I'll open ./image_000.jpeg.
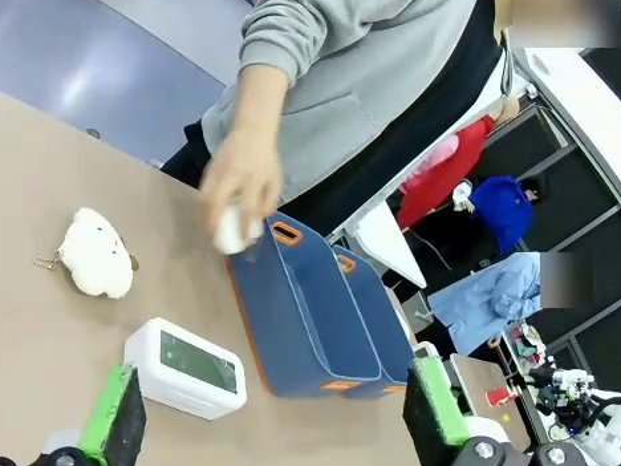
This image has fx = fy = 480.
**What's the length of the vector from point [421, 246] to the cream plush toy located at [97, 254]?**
roughly 3606 millimetres

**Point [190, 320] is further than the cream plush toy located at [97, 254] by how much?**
It's 129 millimetres farther away.

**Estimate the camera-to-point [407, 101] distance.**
790 millimetres from the camera.

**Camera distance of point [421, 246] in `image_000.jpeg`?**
Point [421, 246] in `image_000.jpeg` sits about 3877 millimetres away.

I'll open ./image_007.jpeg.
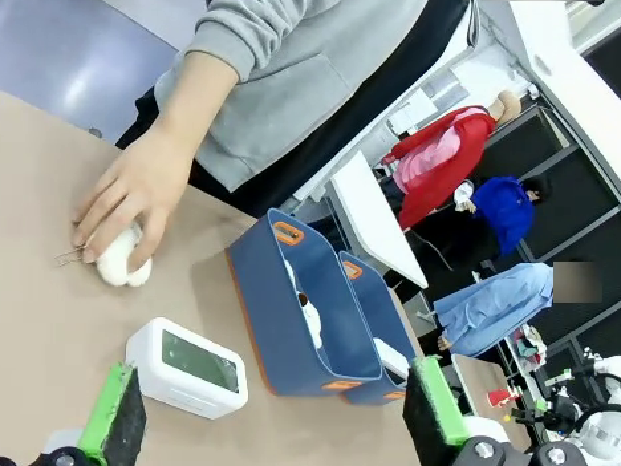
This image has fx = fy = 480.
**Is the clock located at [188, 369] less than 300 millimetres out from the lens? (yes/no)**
No

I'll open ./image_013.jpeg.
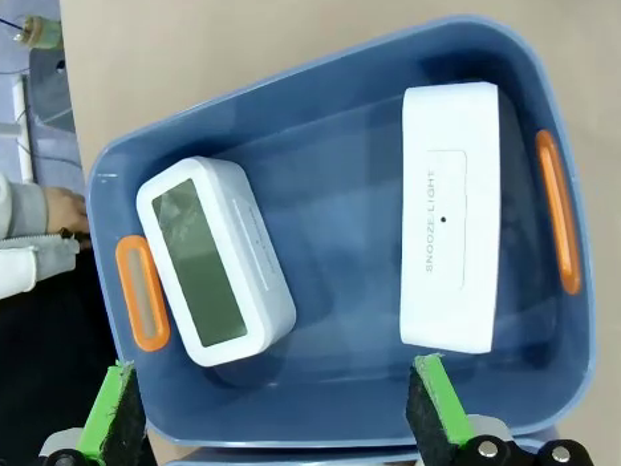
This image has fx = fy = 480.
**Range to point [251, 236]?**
313 millimetres or so.

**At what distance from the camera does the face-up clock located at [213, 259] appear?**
Somewhere near 300 millimetres.

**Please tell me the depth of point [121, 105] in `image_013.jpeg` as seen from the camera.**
The depth is 395 millimetres.

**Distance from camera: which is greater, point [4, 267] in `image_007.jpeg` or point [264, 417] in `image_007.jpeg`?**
It's point [264, 417] in `image_007.jpeg`.

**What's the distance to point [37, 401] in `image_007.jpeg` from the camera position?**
I'd estimate 347 millimetres.

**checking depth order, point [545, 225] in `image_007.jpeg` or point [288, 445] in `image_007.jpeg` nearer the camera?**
Point [288, 445] in `image_007.jpeg` is in front.

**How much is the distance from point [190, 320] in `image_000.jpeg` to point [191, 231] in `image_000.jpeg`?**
roughly 163 millimetres

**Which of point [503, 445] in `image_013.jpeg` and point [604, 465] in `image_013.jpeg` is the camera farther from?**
Probably point [604, 465] in `image_013.jpeg`.

